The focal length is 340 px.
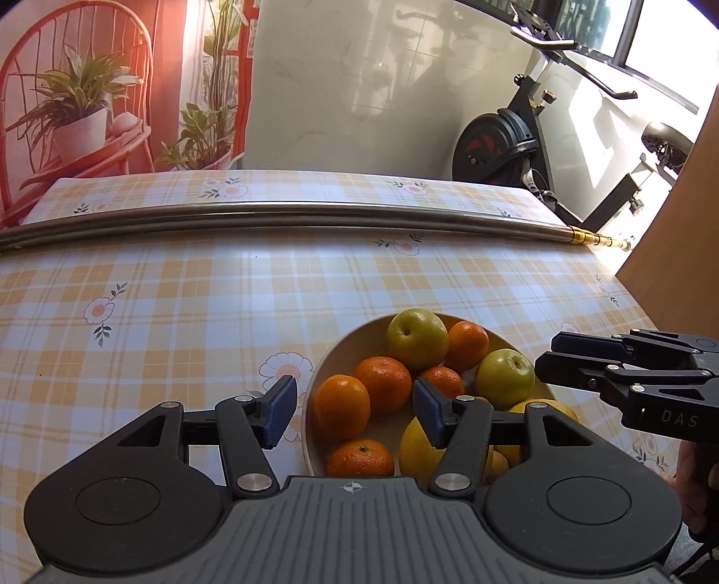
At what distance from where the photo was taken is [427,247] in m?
0.38

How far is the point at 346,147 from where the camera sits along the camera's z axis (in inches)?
53.74

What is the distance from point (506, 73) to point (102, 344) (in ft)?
5.81

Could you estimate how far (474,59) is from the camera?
1.15 meters

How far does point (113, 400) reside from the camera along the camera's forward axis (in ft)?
0.60

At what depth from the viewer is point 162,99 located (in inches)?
24.01

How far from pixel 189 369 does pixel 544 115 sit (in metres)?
1.54

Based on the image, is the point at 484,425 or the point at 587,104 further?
the point at 587,104

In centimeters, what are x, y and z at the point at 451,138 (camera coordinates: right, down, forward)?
(47.9, -80.6, 144.8)

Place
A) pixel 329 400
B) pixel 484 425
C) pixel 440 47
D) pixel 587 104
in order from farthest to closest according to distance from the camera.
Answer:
1. pixel 440 47
2. pixel 587 104
3. pixel 329 400
4. pixel 484 425

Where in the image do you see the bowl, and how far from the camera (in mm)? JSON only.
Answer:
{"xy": [333, 355], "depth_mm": 217}

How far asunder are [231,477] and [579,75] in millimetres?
1613

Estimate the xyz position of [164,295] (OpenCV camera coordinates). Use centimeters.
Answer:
(-16.0, -0.8, 25.5)

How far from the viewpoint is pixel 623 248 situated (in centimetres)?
53.2

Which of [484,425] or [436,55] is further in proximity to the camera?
[436,55]

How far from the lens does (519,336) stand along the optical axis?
0.997 feet

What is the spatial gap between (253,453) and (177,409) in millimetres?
33

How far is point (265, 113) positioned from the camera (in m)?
1.14

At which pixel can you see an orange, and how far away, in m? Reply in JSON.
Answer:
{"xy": [342, 406], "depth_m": 0.179}
